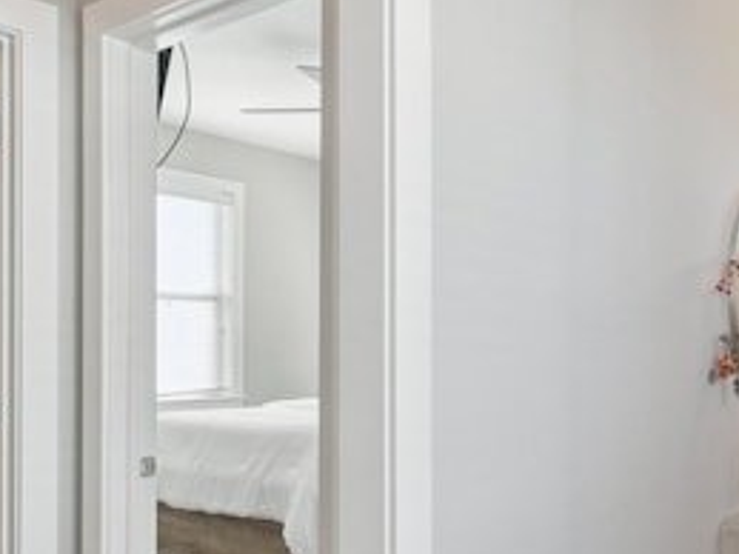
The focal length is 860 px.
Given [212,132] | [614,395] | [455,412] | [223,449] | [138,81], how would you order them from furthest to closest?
[212,132], [223,449], [138,81], [614,395], [455,412]

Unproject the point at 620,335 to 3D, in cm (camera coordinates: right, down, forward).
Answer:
(62, 14, 204)

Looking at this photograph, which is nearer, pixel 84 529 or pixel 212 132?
pixel 84 529

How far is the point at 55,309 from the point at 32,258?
0.44 feet

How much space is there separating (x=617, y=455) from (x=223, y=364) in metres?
4.78

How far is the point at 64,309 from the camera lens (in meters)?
2.32

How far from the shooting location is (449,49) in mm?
1600

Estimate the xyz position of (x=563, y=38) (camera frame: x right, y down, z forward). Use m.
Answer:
(0.43, -0.52, 1.90)

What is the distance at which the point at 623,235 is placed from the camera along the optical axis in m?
2.07

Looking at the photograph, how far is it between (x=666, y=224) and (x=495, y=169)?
31.9 inches

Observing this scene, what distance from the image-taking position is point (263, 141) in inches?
262

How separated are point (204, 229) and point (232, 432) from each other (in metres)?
2.62

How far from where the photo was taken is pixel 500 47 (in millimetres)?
1718

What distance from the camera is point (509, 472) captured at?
167cm

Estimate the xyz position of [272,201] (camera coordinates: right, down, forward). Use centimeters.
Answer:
(-70, -55, 685)

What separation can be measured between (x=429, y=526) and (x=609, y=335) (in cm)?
77

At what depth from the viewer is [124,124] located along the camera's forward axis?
2335mm

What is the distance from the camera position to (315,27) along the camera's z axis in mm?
4291

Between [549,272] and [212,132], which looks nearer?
[549,272]

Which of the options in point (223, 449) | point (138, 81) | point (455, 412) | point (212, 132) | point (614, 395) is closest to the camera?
point (455, 412)

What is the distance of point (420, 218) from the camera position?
150 centimetres

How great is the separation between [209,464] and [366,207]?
2813 millimetres

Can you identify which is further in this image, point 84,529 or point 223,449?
point 223,449
